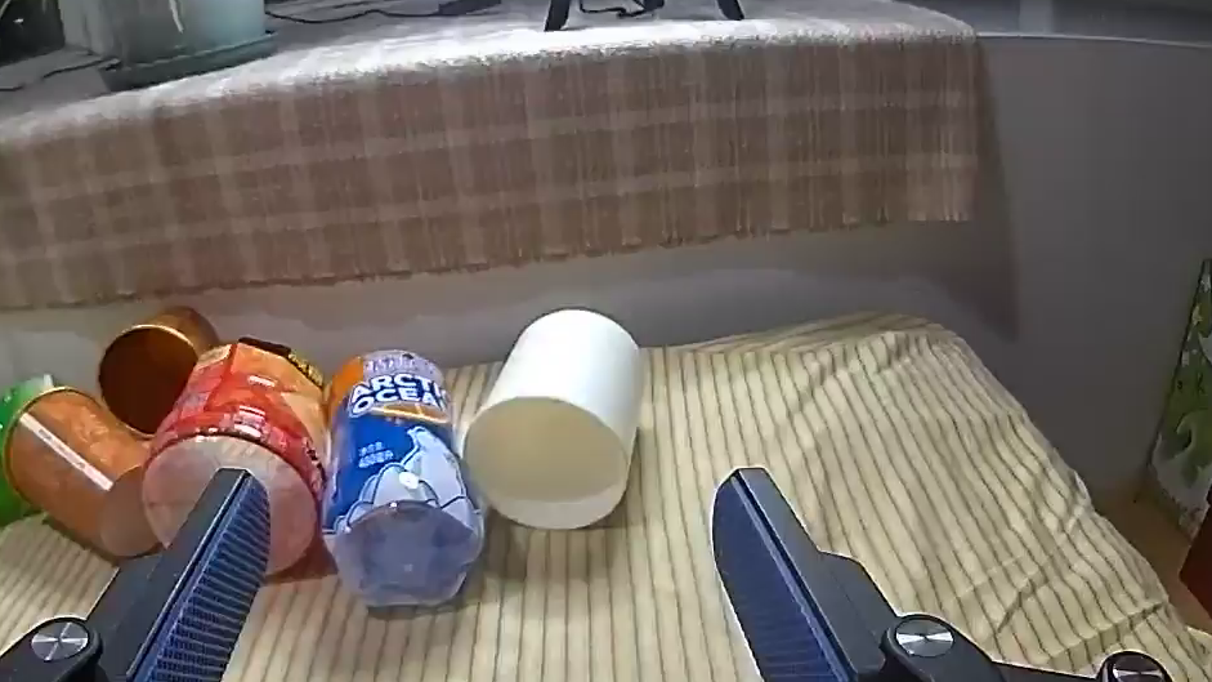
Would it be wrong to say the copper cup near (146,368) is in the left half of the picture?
no
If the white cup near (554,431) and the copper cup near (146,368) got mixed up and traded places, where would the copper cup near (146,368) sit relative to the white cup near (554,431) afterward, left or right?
right
